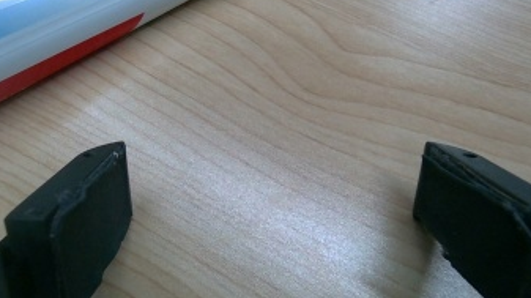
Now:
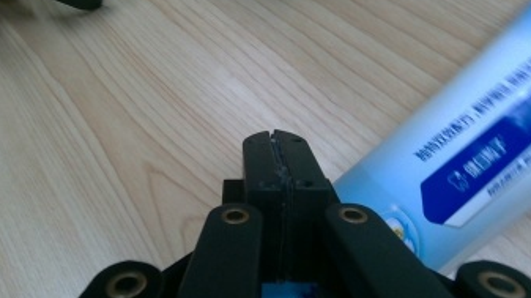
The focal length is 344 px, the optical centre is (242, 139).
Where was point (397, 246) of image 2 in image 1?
on the gripper
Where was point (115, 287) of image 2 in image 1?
on the gripper
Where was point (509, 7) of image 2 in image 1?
out of view
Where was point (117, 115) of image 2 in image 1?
out of view
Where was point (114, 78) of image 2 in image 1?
out of view
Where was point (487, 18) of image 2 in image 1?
out of view
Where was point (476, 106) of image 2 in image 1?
out of view
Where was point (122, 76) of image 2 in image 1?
out of view
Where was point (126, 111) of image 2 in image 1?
out of view
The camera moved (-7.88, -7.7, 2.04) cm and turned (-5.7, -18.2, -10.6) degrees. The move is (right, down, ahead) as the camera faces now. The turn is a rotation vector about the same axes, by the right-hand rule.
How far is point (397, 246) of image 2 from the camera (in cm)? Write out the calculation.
Match in image 1: it moves with the camera, so can't triangulate
Depth ≈ 6.0 cm
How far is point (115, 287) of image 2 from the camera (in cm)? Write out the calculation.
Match in image 1: it moves with the camera, so can't triangulate
Depth ≈ 5.4 cm
